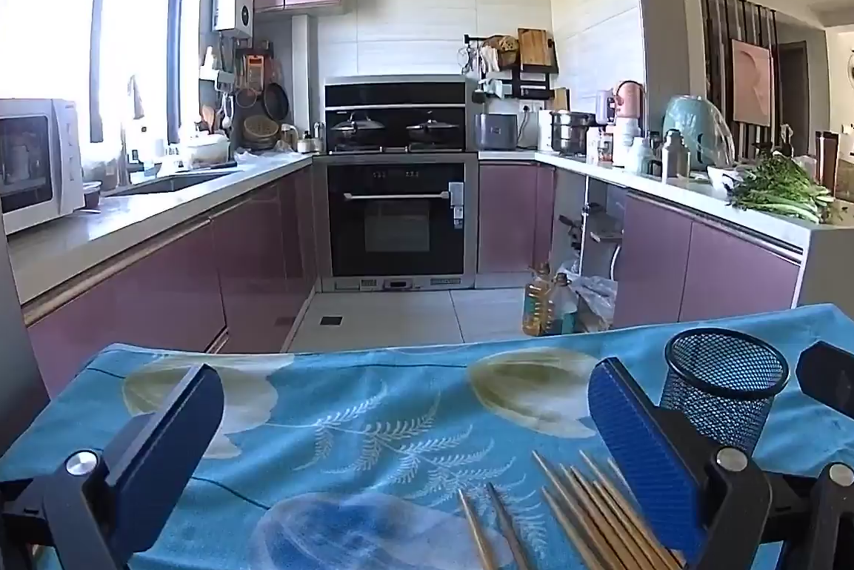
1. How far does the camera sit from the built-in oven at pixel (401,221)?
about 253.5 cm
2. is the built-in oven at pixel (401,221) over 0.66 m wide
yep
